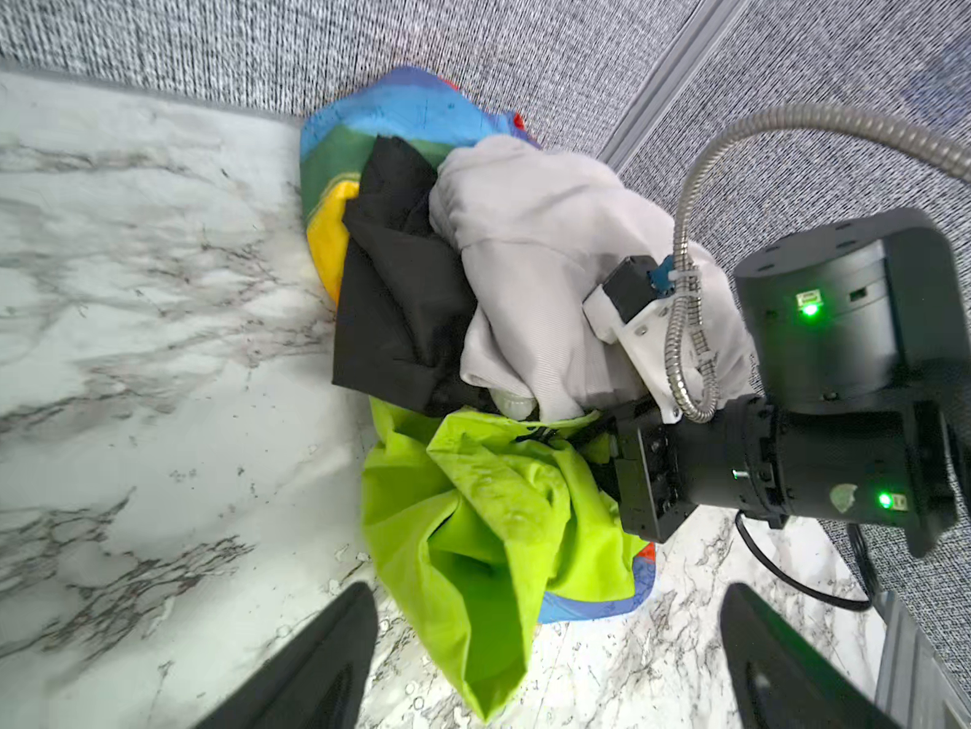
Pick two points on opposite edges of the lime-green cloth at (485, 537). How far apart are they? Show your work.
Actual span ≈ 12.3 cm
Edge pixels: (379, 578), (603, 493)
Span in the image = sqrt((603 - 379)^2 + (578 - 493)^2) = 240 px
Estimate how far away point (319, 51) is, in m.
0.377
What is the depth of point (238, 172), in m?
0.313
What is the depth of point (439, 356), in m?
0.259
